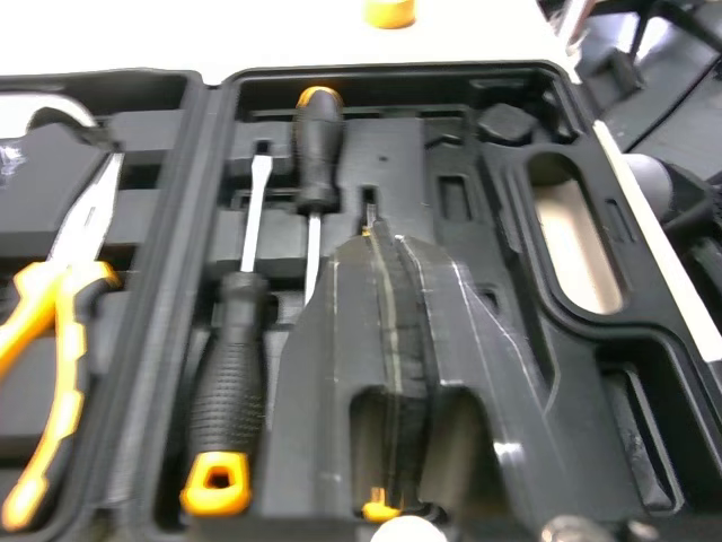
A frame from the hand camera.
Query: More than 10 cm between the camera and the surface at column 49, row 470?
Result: yes
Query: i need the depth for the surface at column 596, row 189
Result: 19.1 cm
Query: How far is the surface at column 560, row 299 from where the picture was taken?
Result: 16.2 cm
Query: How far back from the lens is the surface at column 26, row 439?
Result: 14.1 cm
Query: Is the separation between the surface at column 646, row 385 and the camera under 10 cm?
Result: no
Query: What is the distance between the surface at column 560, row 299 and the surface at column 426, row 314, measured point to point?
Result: 11.7 cm
